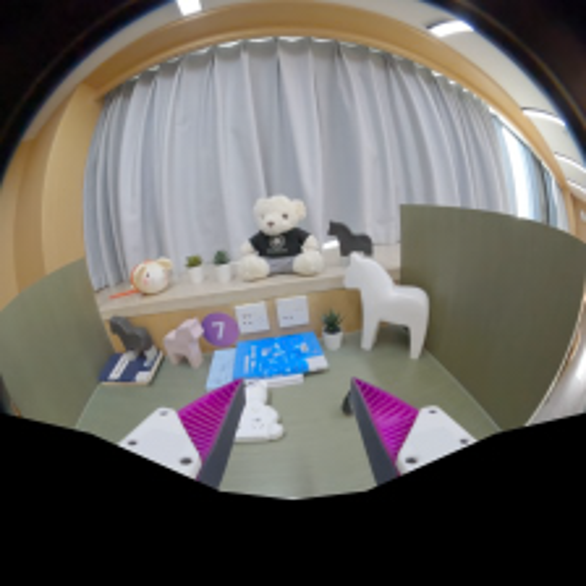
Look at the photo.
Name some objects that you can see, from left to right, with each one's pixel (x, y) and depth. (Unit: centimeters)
1. blue book: [121, 370], 53.5 cm
2. dark gray horse figurine: [137, 341], 55.7 cm
3. round plush toy: [150, 275], 62.6 cm
4. pink elephant figurine: [181, 344], 57.3 cm
5. small potted plant: [194, 270], 71.0 cm
6. purple round sign: [221, 330], 65.2 cm
7. small potted plant: [221, 260], 67.9 cm
8. white bear figurine: [257, 422], 37.8 cm
9. round plush toy: [281, 247], 66.8 cm
10. blue book: [283, 354], 59.5 cm
11. small potted plant: [330, 336], 62.0 cm
12. dark gray horse figurine: [349, 241], 68.1 cm
13. white horse figurine: [383, 302], 53.6 cm

